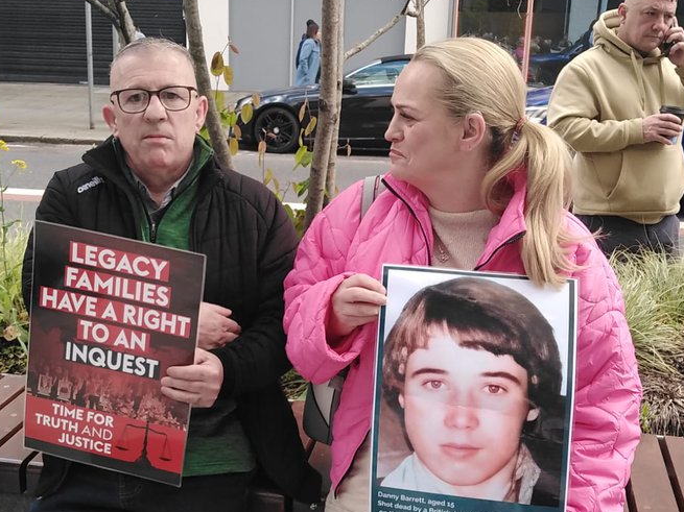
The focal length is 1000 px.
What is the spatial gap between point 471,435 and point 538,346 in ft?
0.68

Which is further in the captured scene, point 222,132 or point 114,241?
point 222,132

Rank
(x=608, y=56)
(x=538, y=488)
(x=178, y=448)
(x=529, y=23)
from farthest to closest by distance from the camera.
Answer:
(x=529, y=23), (x=608, y=56), (x=178, y=448), (x=538, y=488)

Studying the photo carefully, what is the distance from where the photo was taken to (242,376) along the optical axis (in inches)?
86.9

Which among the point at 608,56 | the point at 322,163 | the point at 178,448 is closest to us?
the point at 178,448

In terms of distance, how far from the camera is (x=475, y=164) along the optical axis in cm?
206

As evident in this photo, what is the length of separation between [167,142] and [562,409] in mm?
1035

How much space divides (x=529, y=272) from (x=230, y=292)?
0.75m

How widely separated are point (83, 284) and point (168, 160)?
339 mm

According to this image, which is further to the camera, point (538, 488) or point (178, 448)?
point (178, 448)

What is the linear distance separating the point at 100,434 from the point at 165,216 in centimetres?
52

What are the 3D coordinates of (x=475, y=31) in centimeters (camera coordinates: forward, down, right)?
(2033, -444, 264)

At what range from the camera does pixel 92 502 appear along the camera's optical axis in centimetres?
224

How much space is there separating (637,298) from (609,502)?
7.72 feet

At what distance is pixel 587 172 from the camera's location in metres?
4.77

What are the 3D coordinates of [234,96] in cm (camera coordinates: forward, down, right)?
(1975, -312, -211)

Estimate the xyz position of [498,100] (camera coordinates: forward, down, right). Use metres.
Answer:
(2.02, -0.31, 0.31)

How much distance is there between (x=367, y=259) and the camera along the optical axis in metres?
2.11

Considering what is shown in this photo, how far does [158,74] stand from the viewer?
7.29 ft

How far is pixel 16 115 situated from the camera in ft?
59.1

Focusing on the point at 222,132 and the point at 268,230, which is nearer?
the point at 268,230

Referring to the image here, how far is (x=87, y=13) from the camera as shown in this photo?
817 inches

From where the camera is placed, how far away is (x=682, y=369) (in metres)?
3.75
